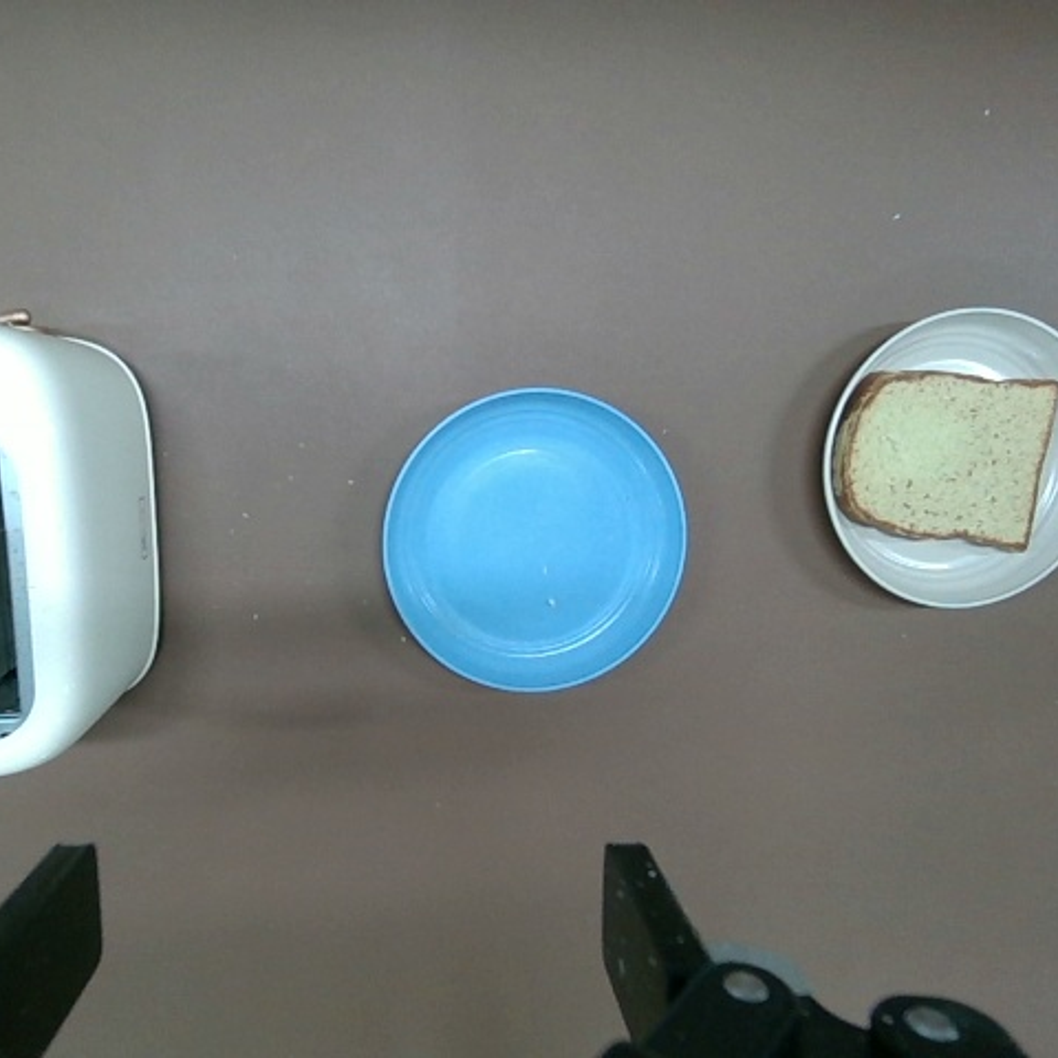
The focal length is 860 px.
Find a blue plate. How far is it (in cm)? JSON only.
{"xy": [534, 541], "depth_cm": 57.1}
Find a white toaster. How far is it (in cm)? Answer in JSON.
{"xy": [98, 508], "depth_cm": 43.7}
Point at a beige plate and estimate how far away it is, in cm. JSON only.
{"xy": [957, 589], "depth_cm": 57.8}
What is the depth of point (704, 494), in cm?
58.0
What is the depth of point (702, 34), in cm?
54.0
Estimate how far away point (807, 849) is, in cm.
61.8
